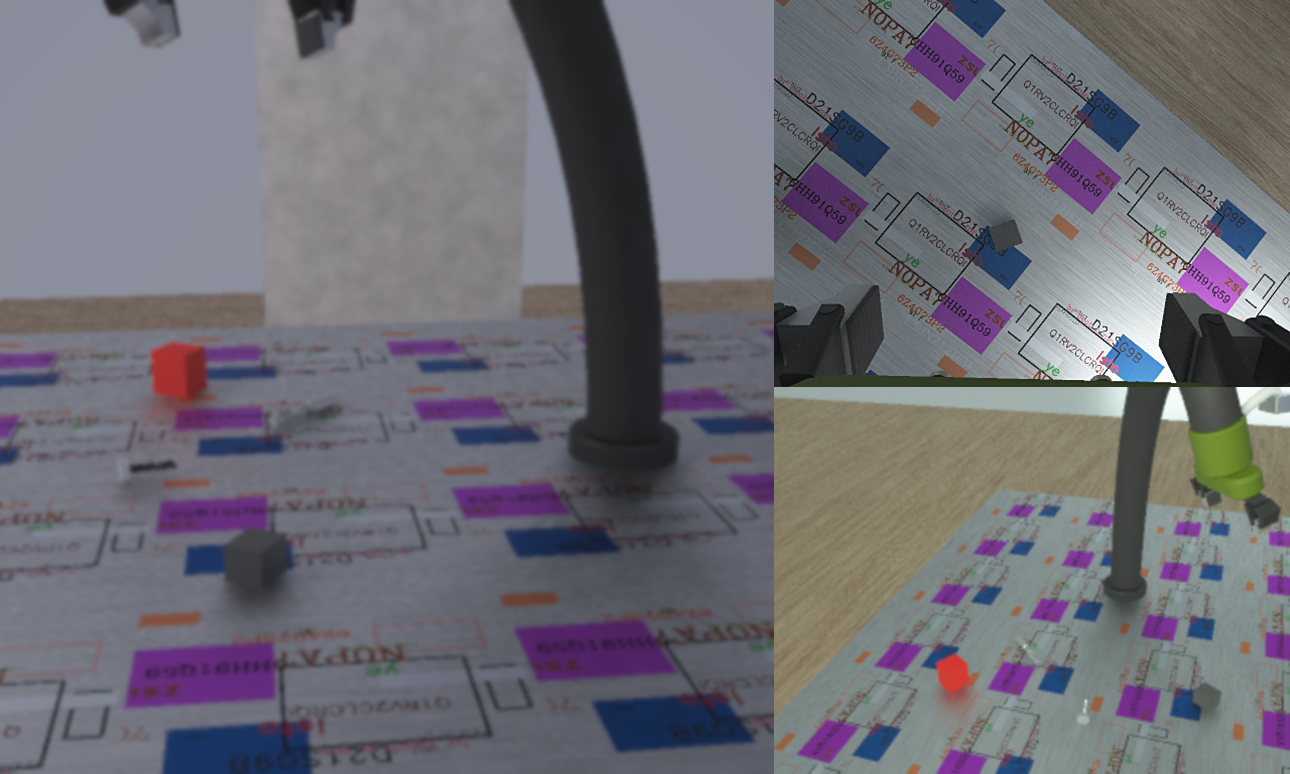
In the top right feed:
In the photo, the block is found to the left of the gripper.
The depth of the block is 42.7 cm.
